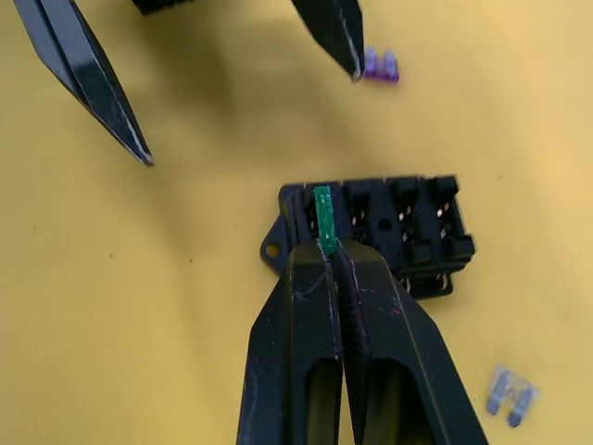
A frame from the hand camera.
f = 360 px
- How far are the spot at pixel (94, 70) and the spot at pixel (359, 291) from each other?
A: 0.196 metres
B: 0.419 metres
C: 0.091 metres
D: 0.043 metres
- C
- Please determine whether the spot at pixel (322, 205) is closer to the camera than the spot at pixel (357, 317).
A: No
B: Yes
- A
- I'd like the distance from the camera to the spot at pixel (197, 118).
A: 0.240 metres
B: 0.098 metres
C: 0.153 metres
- C
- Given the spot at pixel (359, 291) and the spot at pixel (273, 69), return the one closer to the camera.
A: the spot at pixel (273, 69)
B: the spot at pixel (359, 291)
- B
